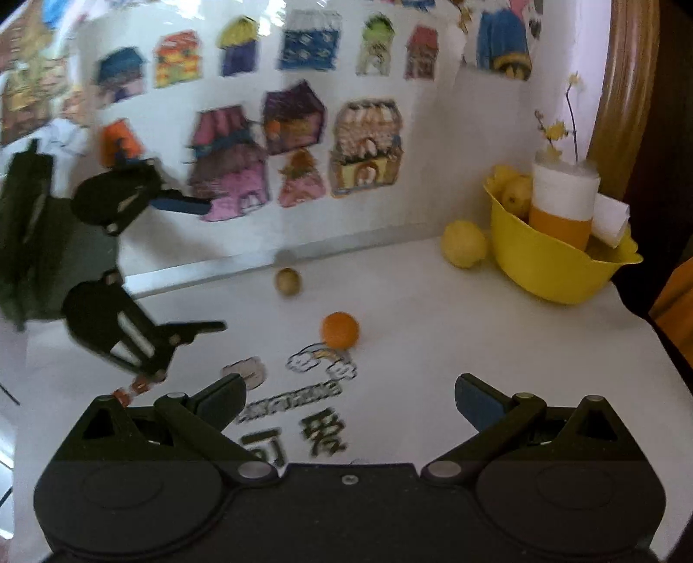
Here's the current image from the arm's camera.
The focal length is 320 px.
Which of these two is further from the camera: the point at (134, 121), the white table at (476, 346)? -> The white table at (476, 346)
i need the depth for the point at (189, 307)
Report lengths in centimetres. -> 31.1 centimetres
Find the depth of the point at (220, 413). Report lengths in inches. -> 3.8 inches
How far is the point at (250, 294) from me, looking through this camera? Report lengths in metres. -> 0.330 metres
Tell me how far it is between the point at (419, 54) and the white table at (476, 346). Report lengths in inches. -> 11.7 inches
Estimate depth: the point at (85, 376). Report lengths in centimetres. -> 23.5 centimetres
